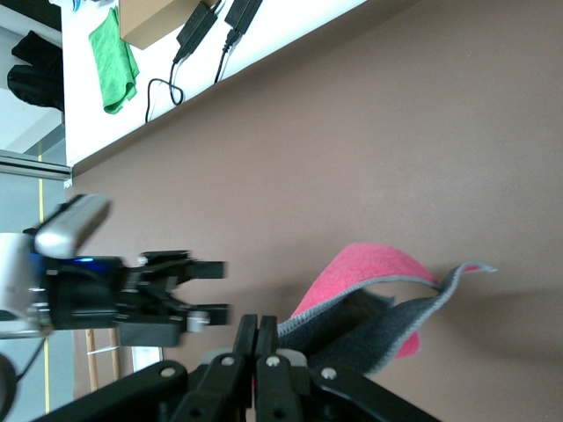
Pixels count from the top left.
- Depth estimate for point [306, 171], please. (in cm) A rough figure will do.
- Maybe 62 cm.
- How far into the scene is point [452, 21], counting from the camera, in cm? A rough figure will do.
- 50 cm, roughly.
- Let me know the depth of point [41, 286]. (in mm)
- Roughly 331 mm from the viewpoint.
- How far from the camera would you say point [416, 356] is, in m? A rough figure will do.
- I'd say 0.49 m.
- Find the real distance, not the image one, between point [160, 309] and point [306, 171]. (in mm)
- 361 mm or so.
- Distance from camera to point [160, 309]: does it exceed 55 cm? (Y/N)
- N
